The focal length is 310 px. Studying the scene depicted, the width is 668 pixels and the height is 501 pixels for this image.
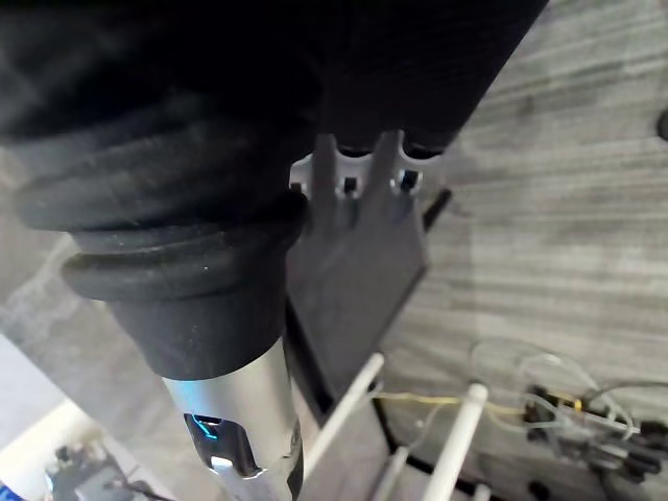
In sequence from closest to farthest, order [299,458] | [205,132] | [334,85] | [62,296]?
[205,132]
[334,85]
[299,458]
[62,296]

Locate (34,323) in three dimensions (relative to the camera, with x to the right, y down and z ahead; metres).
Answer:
(-0.169, 0.033, 0.179)

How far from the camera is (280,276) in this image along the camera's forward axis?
0.082 m

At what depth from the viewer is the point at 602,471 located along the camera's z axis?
0.927 meters

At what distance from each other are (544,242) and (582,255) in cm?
7.3

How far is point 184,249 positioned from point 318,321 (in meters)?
0.327

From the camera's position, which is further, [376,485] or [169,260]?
[376,485]

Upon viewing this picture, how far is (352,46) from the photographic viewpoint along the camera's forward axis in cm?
6.3

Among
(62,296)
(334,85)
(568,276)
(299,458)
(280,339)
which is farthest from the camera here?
(568,276)

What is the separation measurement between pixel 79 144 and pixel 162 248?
2.1 centimetres

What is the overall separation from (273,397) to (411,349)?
113.7cm

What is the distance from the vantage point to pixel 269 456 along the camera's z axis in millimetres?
105

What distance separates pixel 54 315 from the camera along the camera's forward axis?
0.609 feet

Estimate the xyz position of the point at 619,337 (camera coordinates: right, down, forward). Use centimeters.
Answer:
(66.6, 16.5, 71.9)

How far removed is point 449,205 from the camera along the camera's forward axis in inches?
29.95

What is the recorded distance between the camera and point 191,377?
82 mm

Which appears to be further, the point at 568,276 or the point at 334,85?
the point at 568,276

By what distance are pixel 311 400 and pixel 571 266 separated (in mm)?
644

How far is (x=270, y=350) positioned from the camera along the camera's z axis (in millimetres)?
89

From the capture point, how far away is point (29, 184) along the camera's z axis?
0.185 ft

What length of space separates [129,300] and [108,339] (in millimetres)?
181

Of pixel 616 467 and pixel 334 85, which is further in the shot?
pixel 616 467

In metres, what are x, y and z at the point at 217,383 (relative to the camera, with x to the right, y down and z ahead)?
(-0.029, 0.031, 0.083)
